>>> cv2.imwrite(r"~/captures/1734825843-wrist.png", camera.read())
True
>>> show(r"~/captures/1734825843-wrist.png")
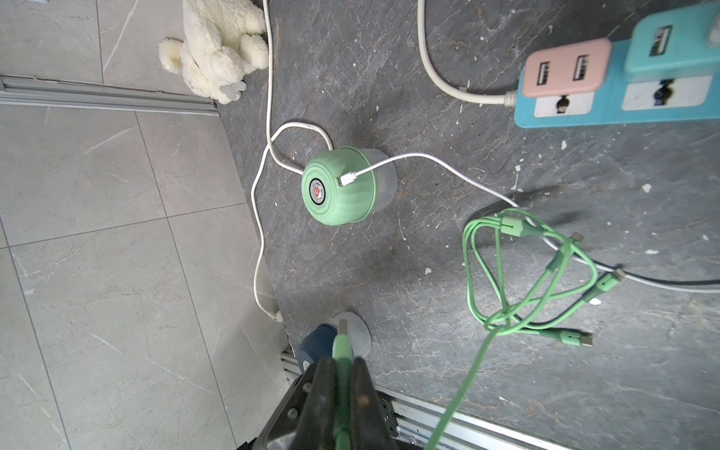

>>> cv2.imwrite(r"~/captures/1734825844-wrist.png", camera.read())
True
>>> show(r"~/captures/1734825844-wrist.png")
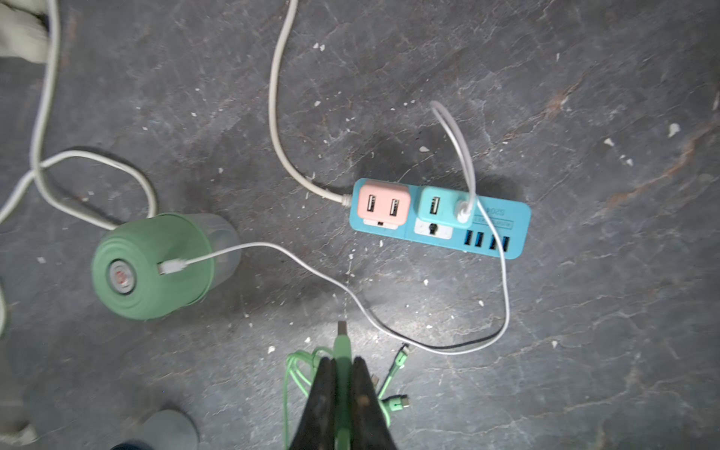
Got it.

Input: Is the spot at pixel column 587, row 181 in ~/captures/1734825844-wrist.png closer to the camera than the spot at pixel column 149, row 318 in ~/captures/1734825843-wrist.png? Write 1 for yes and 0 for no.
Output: 1
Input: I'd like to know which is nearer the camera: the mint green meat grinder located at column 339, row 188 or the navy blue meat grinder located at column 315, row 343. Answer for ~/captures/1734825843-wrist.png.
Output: the mint green meat grinder
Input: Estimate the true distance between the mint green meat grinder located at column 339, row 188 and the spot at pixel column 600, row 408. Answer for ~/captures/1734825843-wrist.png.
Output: 325 mm
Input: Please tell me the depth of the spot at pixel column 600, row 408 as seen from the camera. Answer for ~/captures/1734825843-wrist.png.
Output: 244 mm
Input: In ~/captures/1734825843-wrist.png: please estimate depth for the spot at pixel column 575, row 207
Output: 224 mm
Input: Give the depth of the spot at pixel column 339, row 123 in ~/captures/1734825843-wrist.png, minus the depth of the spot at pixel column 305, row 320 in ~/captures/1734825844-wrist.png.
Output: 89 mm
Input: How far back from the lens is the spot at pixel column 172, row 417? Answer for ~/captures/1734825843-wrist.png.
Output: 573 mm
